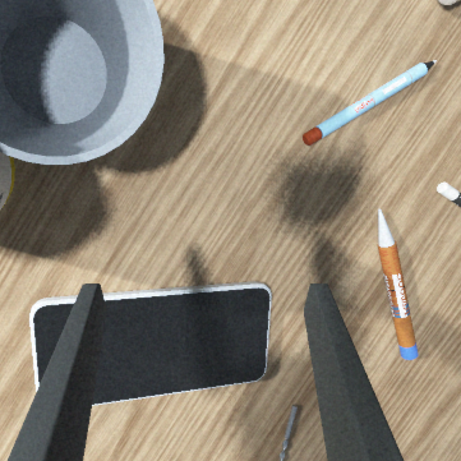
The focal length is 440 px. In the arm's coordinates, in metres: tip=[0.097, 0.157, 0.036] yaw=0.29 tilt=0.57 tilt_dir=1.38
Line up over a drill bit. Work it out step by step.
Drill bit: pixel (286, 437)
Spot straight below the gripper: (140, 215)
Gap right in the picture ≈ 0.100 m
Gap up in the picture ≈ -0.170 m
Picture right, in the arm's axes = (cos(yaw), sin(yaw)) = (cos(0.29), sin(0.29)) = (0.958, 0.286)
Picture up, in the arm's axes = (-sin(yaw), cos(yaw)) = (-0.286, 0.958)
Move = gap right × picture right + gap up × picture up = 0.100 × (0.958, 0.286) + (-0.170) × (-0.286, 0.958) = (0.144, -0.134) m
Target = tip + move = (0.097, 0.157) + (0.144, -0.134) = (0.241, 0.023) m
Distance to move = √(0.144² + (-0.134)²) = 0.197 m
Lined up to begin with (within 0.02 m)? 0.197 ≥ 0.02, so no
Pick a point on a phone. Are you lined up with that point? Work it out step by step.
Phone: pixel (167, 339)
Spot straight below the gripper: (140, 215)
Gap right in the picture ≈ 0.012 m
Gap up in the picture ≈ -0.076 m
Picture right, in the arm's axes = (cos(yaw), sin(yaw)) = (cos(0.29), sin(0.29)) = (0.958, 0.286)
Picture up, in the arm's axes = (-sin(yaw), cos(yaw)) = (-0.286, 0.958)
Move = gap right × picture right + gap up × picture up = 0.012 × (0.958, 0.286) + (-0.076) × (-0.286, 0.958) = (0.033, -0.069) m
Target = tip + move = (0.097, 0.157) + (0.033, -0.069) = (0.130, 0.088) m
Distance to move = √(0.033² + (-0.069)²) = 0.076 m
Lined up (within 0.02 m)? 0.076 ≥ 0.02, so no
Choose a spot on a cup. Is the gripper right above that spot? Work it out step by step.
Cup: pixel (40, 46)
Spot straight below the gripper: (140, 215)
Gap right in the picture ≈ -0.045 m
Gap up in the picture ≈ 0.087 m
Picture right, in the arm's axes = (cos(yaw), sin(yaw)) = (cos(0.29), sin(0.29)) = (0.958, 0.286)
Picture up, in the arm's axes = (-sin(yaw), cos(yaw)) = (-0.286, 0.958)
Move = gap right × picture right + gap up × picture up = -0.045 × (0.958, 0.286) + 0.087 × (-0.286, 0.958) = (-0.068, 0.070) m
Target = tip + move = (0.097, 0.157) + (-0.068, 0.070) = (0.029, 0.227) m
Distance to move = √((-0.068)² + 0.070²) = 0.098 m
Lined up (within 0.02 m)? 0.098 ≥ 0.02, so no
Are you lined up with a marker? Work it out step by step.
Marker: pixel (396, 290)
Spot straight below the gripper: (140, 215)
Gap right in the picture ≈ 0.174 m
Gap up in the picture ≈ -0.061 m
Picture right, in the arm's axes = (cos(yaw), sin(yaw)) = (cos(0.29), sin(0.29)) = (0.958, 0.286)
Picture up, in the arm's axes = (-sin(yaw), cos(yaw)) = (-0.286, 0.958)
Move = gap right × picture right + gap up × picture up = 0.174 × (0.958, 0.286) + (-0.061) × (-0.286, 0.958) = (0.184, -0.009) m
Target = tip + move = (0.097, 0.157) + (0.184, -0.009) = (0.281, 0.148) m
Distance to move = √(0.184² + (-0.009)²) = 0.184 m
Lined up (within 0.02 m)? 0.184 ≥ 0.02, so no
